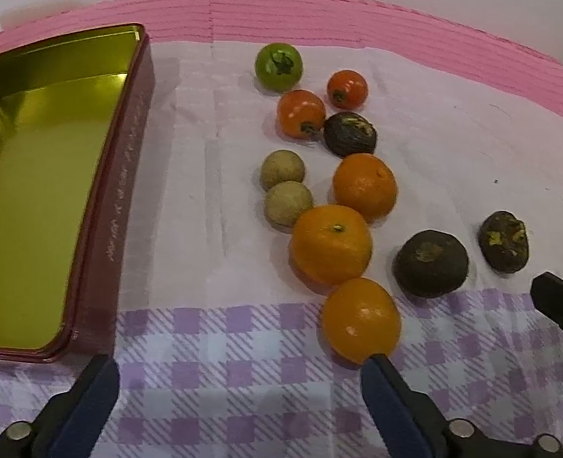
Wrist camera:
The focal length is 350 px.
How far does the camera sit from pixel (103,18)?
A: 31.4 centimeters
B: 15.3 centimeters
A

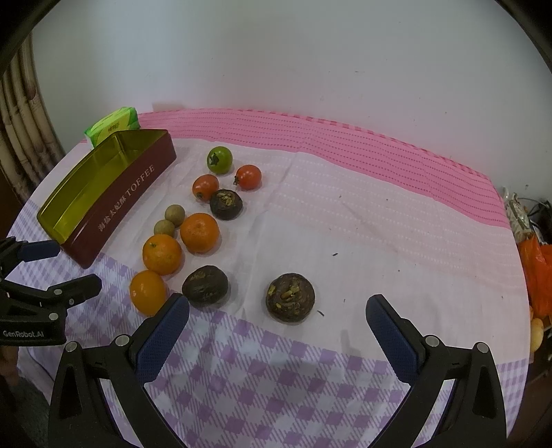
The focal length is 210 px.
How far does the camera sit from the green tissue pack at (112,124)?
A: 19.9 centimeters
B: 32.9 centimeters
B

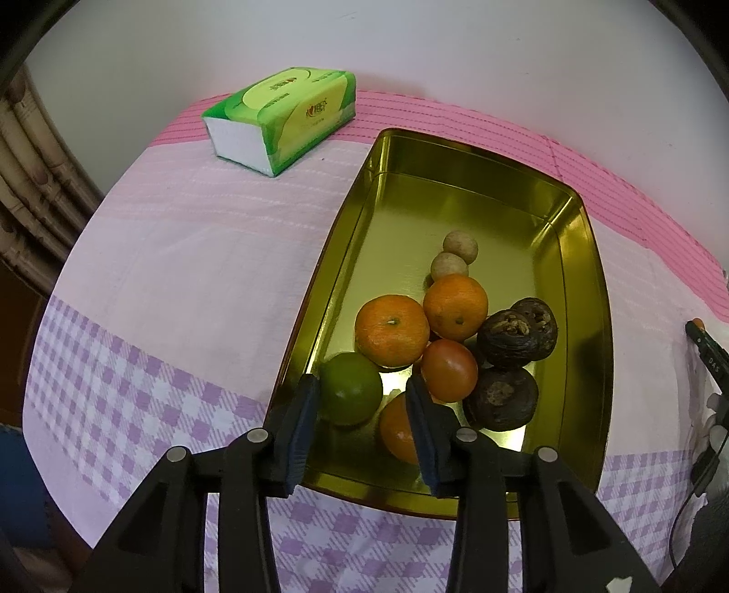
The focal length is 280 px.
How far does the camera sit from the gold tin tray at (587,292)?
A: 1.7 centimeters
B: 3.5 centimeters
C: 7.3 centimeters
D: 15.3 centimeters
D

